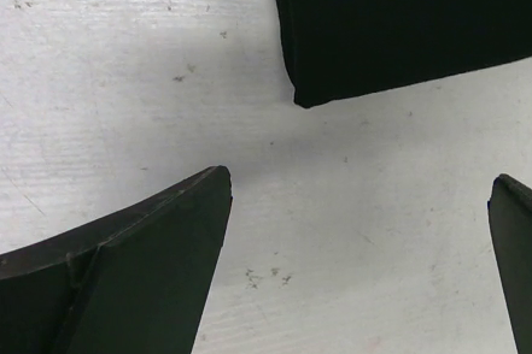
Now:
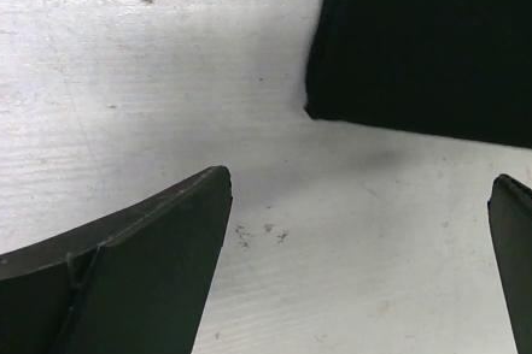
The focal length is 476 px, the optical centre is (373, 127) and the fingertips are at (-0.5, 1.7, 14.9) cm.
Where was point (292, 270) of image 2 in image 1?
[295, 309]
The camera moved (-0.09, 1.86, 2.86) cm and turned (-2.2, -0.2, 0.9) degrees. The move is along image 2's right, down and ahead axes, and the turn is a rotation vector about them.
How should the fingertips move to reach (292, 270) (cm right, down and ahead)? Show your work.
Match in image 1: (295, 309)
Lens distortion: small, but the shift is too small to rely on once the turn is undone
Depth by eye ≈ 21.2 cm
Right of the camera = (x − centre x) × depth ÷ focal length = (292 − 373) × 21.2 ÷ 476 = -3.6 cm
Down from the camera = (y − centre y) × depth ÷ focal length = (270 − 127) × 21.2 ÷ 476 = 6.4 cm
From the fingertips = (right, down, depth) − fingertips = (-3.6, 6.4, 21.2) − (-0.5, 1.7, 14.9) = (-3.1, 4.7, 6.3) cm
Between the fingers? no
